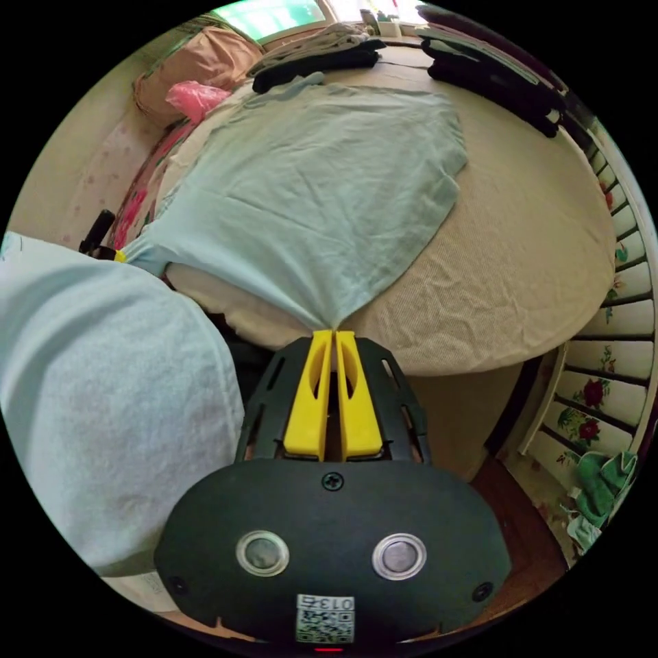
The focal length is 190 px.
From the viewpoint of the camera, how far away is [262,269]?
8.96 inches

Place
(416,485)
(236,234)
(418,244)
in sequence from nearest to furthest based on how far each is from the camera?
(416,485) < (418,244) < (236,234)

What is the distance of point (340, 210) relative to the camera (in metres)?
0.204

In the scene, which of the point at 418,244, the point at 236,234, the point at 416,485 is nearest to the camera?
the point at 416,485

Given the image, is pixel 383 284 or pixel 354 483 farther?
pixel 383 284

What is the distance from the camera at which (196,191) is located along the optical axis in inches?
10.84

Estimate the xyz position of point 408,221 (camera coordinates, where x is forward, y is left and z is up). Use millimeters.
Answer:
(182, -90, 126)

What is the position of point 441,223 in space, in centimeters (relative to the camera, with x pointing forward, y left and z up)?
(17.6, -13.1, 12.8)

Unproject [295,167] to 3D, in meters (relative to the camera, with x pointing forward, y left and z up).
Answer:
(0.219, 0.048, 0.247)

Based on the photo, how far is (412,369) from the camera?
188 millimetres

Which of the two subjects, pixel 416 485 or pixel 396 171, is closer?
pixel 416 485

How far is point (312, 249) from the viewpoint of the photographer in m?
0.213

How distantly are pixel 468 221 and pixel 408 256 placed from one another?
0.095 m

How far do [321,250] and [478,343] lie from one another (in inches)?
8.04

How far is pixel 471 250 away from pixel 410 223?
7.7cm

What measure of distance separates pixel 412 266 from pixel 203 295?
299 mm

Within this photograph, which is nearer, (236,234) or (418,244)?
(418,244)

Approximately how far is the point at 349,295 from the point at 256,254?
0.135 m

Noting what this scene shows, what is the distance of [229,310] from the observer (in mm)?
249

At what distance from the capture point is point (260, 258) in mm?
228

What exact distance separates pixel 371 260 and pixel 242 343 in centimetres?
19.2

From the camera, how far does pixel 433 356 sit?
0.181 meters

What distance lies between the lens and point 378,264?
0.194 m
